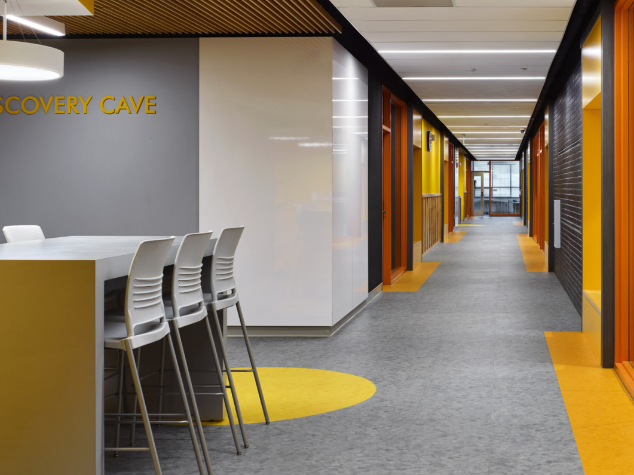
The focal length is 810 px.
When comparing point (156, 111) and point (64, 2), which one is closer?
point (64, 2)

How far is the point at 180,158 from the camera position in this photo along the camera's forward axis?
24.6 feet

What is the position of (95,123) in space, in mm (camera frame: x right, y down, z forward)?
(-2051, -1056, 7600)

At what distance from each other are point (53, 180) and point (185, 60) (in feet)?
5.50

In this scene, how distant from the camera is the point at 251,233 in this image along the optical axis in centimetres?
745

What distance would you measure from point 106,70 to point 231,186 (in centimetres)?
157

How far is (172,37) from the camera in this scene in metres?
7.45

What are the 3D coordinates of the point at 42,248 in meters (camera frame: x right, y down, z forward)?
(-1.29, 0.05, 3.87)

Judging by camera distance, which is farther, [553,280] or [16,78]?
[553,280]

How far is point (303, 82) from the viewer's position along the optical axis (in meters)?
7.31

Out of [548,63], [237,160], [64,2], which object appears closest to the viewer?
[64,2]

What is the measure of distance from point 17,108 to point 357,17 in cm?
334

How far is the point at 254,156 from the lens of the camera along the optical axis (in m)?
7.40

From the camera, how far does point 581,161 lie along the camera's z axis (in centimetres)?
776

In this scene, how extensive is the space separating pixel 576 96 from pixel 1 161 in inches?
225

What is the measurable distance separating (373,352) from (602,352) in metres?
1.82

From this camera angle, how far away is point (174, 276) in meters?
3.68

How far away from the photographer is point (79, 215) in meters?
7.62

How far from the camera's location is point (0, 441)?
3.05 meters

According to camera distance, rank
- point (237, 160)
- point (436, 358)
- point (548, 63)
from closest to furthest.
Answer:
point (436, 358), point (237, 160), point (548, 63)

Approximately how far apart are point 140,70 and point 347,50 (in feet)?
6.65

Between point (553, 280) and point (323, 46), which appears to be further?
point (553, 280)

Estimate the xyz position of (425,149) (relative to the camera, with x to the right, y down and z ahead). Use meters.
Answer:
(2.16, -1.76, 16.01)
